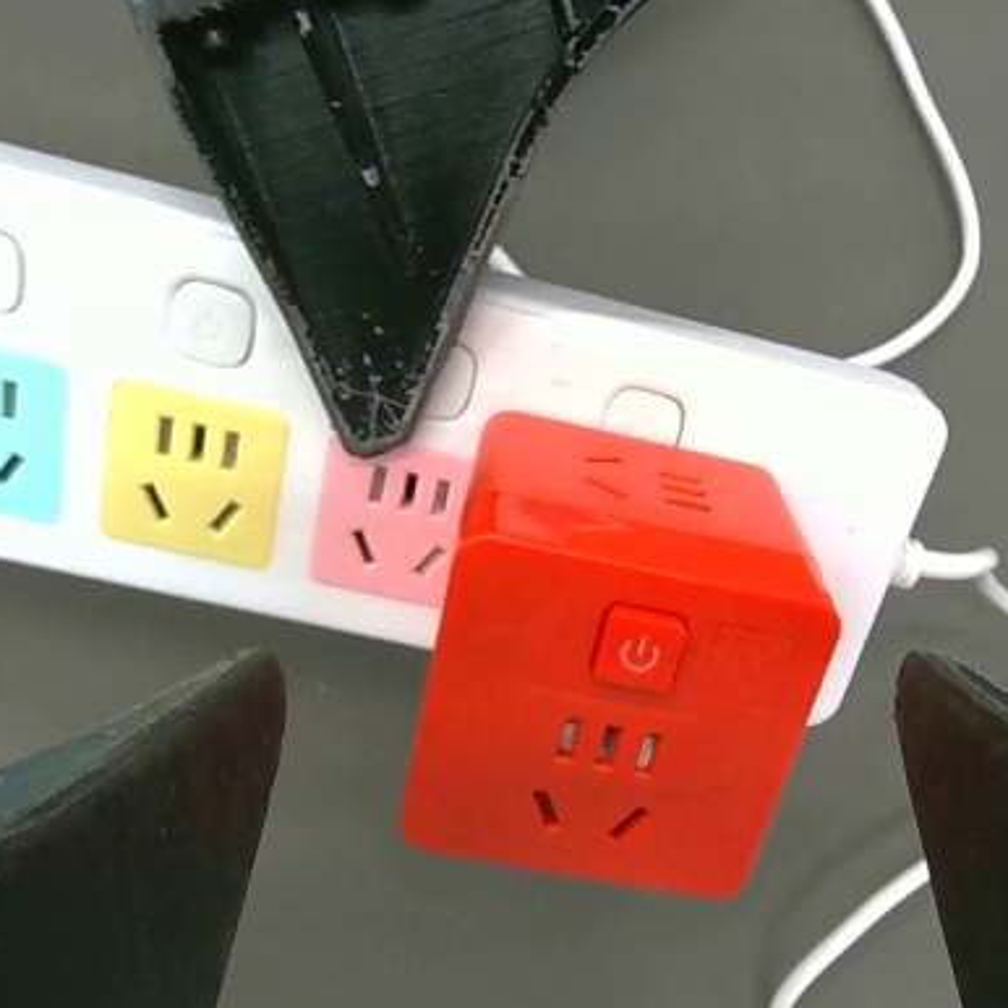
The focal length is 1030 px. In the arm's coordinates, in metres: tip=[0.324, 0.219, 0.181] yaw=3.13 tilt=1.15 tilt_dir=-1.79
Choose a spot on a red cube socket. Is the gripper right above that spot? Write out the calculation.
Red cube socket: pixel (641, 625)
Spot straight below the gripper: (581, 684)
Error right in the picture: about 0.005 m
Error up in the picture: about 0.008 m
Picture right, in the arm's axes = (cos(yaw), sin(yaw)) = (cos(3.13), sin(3.13)) = (-1.000, 0.012)
Picture up, in the arm's axes = (-sin(yaw), cos(yaw)) = (-0.012, -1.000)
Move = error right * picture right + error up * picture up = 0.005 * (-1.000, 0.012) + 0.008 * (-0.012, -1.000) = (-0.005, -0.008) m
Goal = tip + move = (0.324, 0.219) + (-0.005, -0.008) = (0.319, 0.211) m
Length of the move = sqrt((-0.005)^2 + (-0.008)^2) = 0.009 m
Lined up (within 0.02 m)? 0.009 < 0.02, so yes
